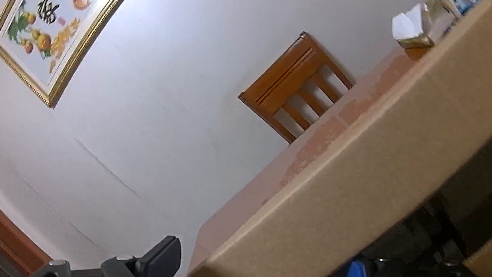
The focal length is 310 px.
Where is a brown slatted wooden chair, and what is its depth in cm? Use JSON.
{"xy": [297, 84], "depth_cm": 117.3}
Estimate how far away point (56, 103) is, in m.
1.328
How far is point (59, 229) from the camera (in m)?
1.671
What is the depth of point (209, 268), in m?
0.127
